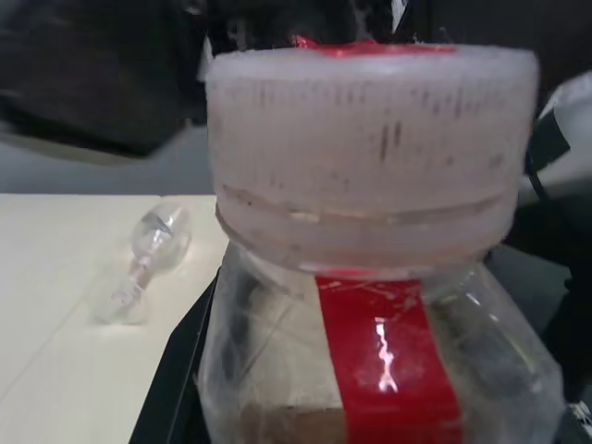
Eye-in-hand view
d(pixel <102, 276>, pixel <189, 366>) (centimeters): 43.6
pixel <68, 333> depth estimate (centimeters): 36.7
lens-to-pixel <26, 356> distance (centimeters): 34.3
